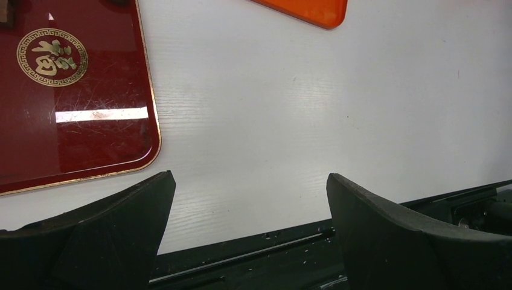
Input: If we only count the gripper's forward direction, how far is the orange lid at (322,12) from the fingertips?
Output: Approx. 29.0 centimeters
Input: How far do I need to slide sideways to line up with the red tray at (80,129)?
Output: Left by 17.1 centimeters
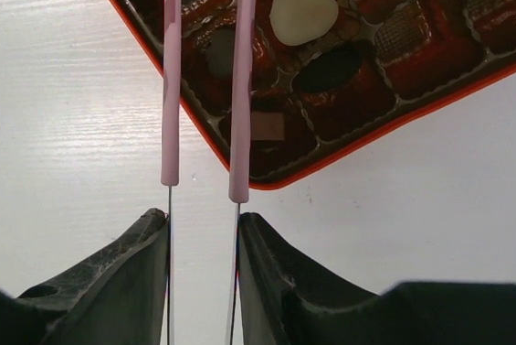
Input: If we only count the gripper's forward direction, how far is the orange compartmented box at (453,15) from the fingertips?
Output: Approx. 10.2 centimeters
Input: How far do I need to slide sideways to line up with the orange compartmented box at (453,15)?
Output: Right by 12.5 centimeters
